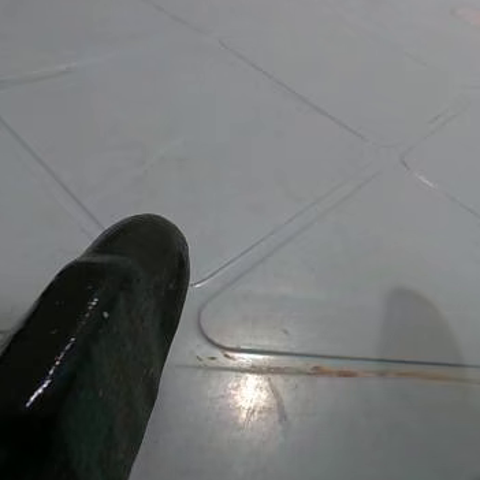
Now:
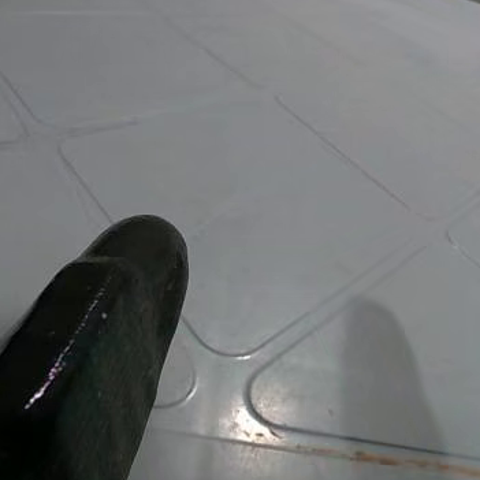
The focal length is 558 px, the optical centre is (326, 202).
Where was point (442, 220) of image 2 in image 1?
[397, 147]
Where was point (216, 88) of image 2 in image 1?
[157, 35]
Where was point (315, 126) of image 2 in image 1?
[263, 66]
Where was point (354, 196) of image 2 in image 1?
[306, 129]
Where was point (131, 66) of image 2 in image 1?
[64, 18]
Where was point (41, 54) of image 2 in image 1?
out of view
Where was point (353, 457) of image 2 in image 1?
[310, 372]
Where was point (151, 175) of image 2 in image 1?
[89, 121]
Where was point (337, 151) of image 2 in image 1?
[286, 88]
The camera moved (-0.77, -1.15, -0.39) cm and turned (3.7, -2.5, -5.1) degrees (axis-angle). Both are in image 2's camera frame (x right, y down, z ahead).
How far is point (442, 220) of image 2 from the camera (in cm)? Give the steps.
Same point in image 1: (397, 147)
Lens distortion: small
Without the rotation = (397, 147) rotated by (-3.7, 2.5, 5.1) degrees = (425, 191)
Disparity in y = 191 − 220 = -29 px
Pixels from centre = 191 − 202 = -11 px
Depth = (focal length × move down − pixels from centre × move ahead) / disparity = (558 × (-1.15) − (-11) × (-0.39)) / (-29) = (-641.7 − 4.29) / (-29) = -645.99 / (-29) = 22.3 cm
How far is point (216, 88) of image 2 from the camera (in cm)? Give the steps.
Same point in image 1: (157, 35)
Lens distortion: small
Without the rotation = (157, 35) rotated by (-3.7, 2.5, 5.1) degrees = (199, 62)
Disparity in y = 62 − 88 = -26 px
Pixels from centre = 62 − 202 = -140 px
Depth = (focal length × move down − pixels from centre × move ahead) / disparity = (558 × (-1.15) − (-140) × (-0.39)) / (-26) = (-641.7 − 54.6) / (-26) = -696.3 / (-26) = 26.8 cm
